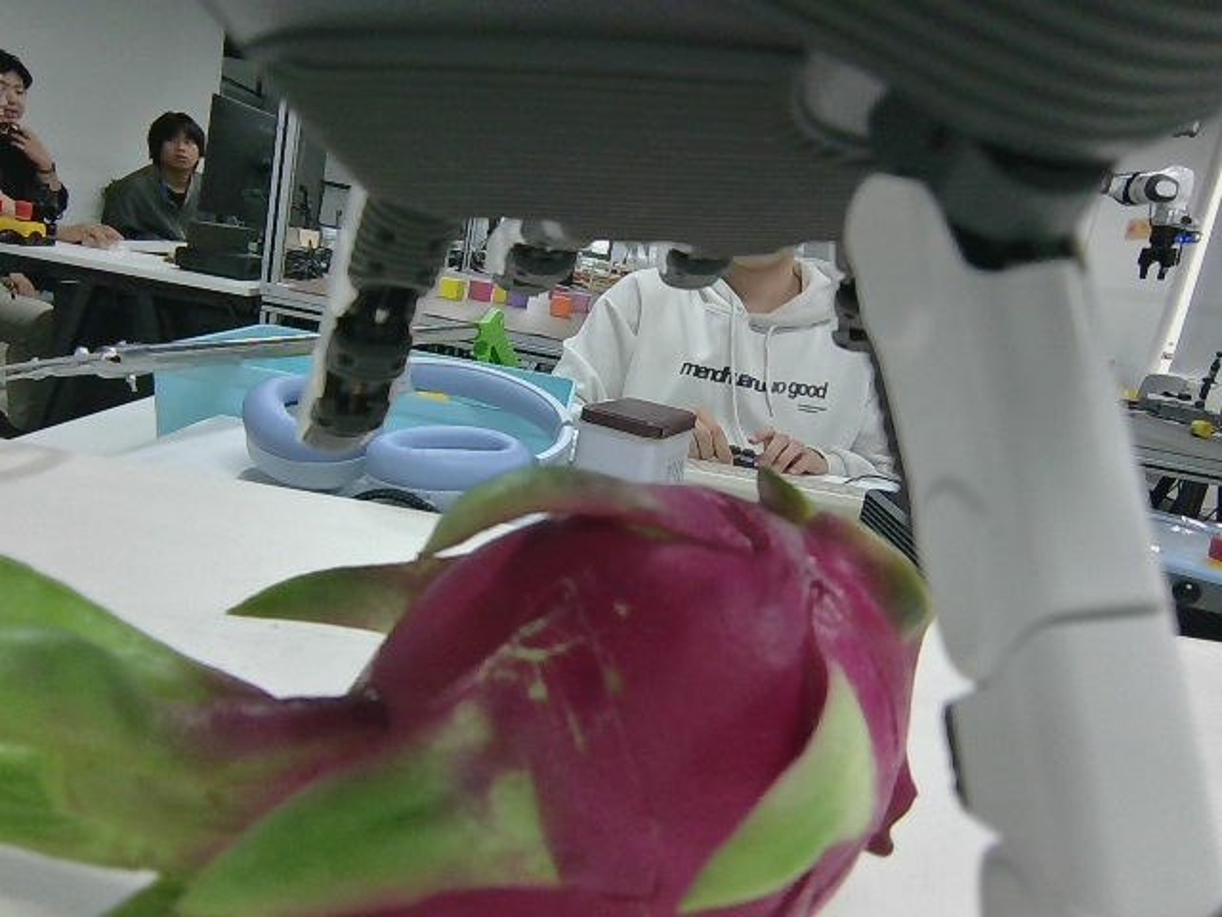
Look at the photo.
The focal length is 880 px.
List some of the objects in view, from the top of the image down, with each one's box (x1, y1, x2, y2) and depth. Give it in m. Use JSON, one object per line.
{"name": "light blue plastic bin", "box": [155, 325, 573, 453], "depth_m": 0.641}
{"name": "light blue plastic ring", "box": [242, 374, 365, 462], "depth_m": 0.510}
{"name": "white container brown lid", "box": [580, 397, 695, 439], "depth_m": 0.584}
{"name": "light blue plastic ring", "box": [367, 426, 535, 491], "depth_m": 0.485}

